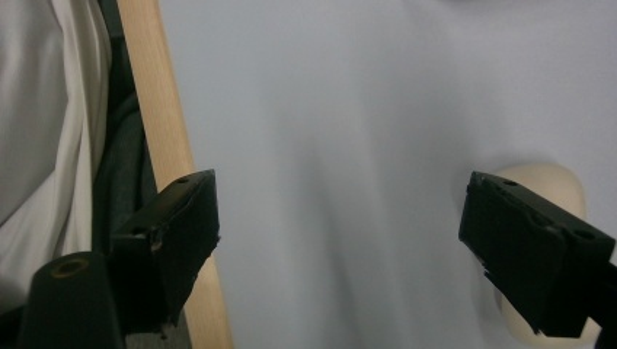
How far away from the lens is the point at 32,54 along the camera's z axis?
0.687 feet

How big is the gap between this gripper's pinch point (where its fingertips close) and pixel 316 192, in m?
0.073

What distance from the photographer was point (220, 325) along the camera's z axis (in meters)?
0.184

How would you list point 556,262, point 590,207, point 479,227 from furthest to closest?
point 590,207 > point 479,227 > point 556,262

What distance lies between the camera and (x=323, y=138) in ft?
0.612

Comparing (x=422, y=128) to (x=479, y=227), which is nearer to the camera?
(x=479, y=227)

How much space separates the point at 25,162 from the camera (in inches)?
8.43

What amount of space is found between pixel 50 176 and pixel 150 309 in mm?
223

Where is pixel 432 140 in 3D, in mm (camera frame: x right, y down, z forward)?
(73, -20, 185)

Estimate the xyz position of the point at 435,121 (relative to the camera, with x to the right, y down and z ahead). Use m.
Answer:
(0.075, -0.031, 0.186)

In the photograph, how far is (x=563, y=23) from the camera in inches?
7.35

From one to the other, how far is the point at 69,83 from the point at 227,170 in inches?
5.50

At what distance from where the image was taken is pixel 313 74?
18.8 centimetres

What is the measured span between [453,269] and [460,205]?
0.037m

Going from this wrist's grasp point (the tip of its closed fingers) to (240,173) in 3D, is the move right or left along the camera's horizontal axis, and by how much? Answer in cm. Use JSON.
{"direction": "left", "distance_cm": 4.8}

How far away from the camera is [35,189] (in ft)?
0.730

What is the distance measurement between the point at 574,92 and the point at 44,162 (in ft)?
1.136

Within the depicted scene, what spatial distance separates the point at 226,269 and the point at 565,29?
9.67 inches

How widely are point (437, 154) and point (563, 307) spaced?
13.1 cm

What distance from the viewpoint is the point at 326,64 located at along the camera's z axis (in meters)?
0.189

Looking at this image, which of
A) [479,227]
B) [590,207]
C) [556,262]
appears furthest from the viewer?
[590,207]

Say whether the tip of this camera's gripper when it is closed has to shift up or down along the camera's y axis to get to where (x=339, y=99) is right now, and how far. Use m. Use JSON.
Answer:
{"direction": "up", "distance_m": 0.051}

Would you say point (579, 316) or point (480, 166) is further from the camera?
point (480, 166)

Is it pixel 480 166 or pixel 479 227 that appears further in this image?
pixel 480 166

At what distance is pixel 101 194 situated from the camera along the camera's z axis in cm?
23.9

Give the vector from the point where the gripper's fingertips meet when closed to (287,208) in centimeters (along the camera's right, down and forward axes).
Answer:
(-2.1, 1.4, 7.3)

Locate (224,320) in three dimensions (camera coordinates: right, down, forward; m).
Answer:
(-0.048, 0.086, 0.184)
